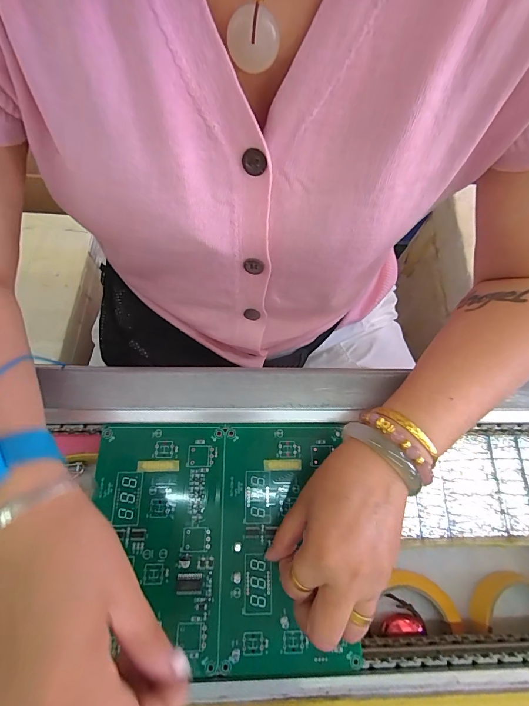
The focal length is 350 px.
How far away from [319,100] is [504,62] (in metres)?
0.09

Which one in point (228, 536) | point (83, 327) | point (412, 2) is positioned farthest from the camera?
point (83, 327)

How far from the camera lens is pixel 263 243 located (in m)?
0.24

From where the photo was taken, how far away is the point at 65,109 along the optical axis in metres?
0.17

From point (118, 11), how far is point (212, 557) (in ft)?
1.06

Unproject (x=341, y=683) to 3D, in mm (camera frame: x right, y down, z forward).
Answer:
(53, 227, 239)

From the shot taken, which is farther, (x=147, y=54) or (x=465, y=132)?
(x=465, y=132)

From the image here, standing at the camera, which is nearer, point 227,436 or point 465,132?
point 465,132

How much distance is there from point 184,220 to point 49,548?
190mm

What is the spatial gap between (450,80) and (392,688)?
1.216 ft

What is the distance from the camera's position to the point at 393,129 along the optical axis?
0.19 meters

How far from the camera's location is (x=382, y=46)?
170 mm

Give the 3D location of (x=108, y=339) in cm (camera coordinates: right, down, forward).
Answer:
(-17.6, -1.6, 39.4)

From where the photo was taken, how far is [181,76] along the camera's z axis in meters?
0.17

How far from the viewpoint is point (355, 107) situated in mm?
189

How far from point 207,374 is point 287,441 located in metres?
0.09

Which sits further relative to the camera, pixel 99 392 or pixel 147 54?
pixel 99 392

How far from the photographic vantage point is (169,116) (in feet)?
0.59

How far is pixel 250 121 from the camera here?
0.19 metres

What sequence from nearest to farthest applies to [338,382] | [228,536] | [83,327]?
[228,536]
[338,382]
[83,327]

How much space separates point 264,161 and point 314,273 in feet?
0.29

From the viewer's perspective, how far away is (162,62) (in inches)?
6.56

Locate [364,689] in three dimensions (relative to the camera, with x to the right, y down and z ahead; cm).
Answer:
(6.8, 22.9, 23.7)
